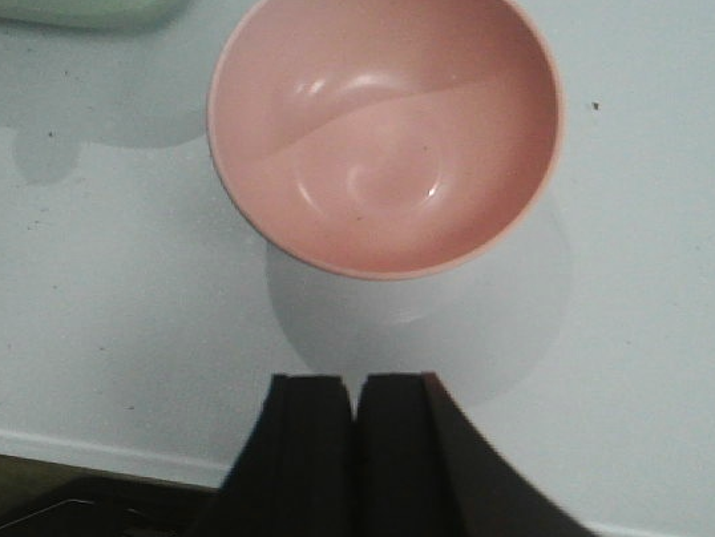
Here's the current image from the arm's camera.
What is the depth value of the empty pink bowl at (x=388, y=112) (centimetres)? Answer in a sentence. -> The camera is separated from the empty pink bowl at (x=388, y=112) by 29.5 cm.
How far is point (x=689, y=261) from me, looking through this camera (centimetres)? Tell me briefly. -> From the lens, point (x=689, y=261) is about 29.2 cm away.
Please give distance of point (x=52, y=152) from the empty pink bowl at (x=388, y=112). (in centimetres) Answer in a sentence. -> The direct distance between point (x=52, y=152) and the empty pink bowl at (x=388, y=112) works out to 16.0 cm.
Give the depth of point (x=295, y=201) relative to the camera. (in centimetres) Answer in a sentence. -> Judging by eye, point (x=295, y=201) is 25.9 cm from the camera.
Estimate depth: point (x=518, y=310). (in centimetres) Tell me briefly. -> Along the camera's viewing axis, point (x=518, y=310) is 28.8 cm out.
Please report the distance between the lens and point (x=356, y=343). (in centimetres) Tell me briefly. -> Point (x=356, y=343) has a depth from the camera of 28.5 cm.
